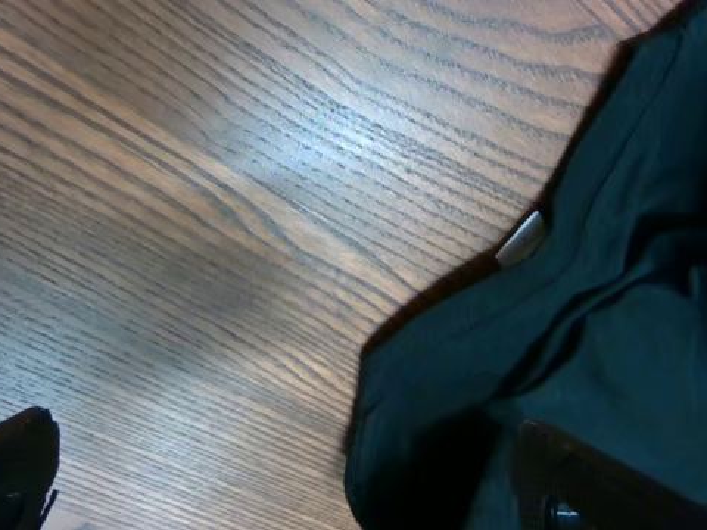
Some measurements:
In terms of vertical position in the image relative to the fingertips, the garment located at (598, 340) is further up.
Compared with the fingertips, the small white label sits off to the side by 0.10 m right.
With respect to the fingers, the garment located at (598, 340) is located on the right.
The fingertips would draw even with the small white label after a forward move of 0.12 m.
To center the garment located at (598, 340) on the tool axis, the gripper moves 0.15 m right and 0.06 m down.
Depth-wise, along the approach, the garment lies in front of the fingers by 0.11 m.
